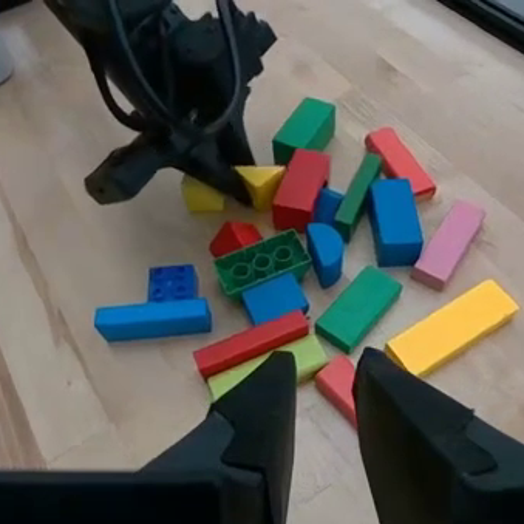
Asked to hand over the right-hand one of the two as seen in the picture, which would you give, the small red toy block at (237, 237) or the green block at (350, 317)? Answer: The green block.
Moving sideways, through which edge could the green block at (350, 317) leave the frame only after the longer trip: left or right? Answer: Left.
